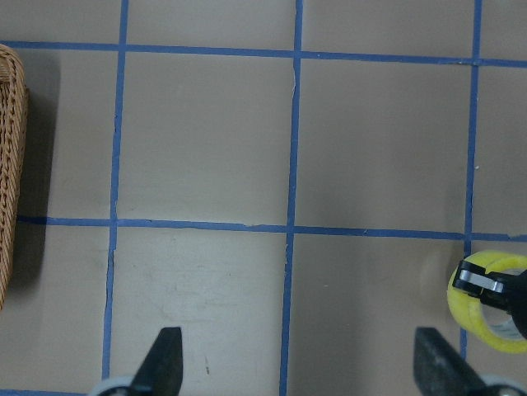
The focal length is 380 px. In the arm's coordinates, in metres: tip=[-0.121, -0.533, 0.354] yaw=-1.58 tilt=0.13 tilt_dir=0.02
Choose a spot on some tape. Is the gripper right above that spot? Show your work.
Tape: at (504, 337)
Spot straight below the gripper: (276, 247)
Error right in the picture ≈ 0.237 m
Error up in the picture ≈ -0.085 m
Picture right, in the arm's axes = (cos(yaw), sin(yaw)) = (cos(-1.58), sin(-1.58)) = (-0.009, -1.000)
Picture up, in the arm's axes = (-sin(yaw), cos(yaw)) = (1.000, -0.009)
Move = error right · picture right + error up · picture up = 0.237 · (-0.009, -1.000) + (-0.085) · (1.000, -0.009) = (-0.087, -0.236) m
Target = tip + move = (-0.121, -0.533) + (-0.087, -0.236) = (-0.208, -0.769) m
Distance to move = √((-0.087)² + (-0.236)²) = 0.252 m
Lined up (within 0.02 m)? 0.252 ≥ 0.02, so no
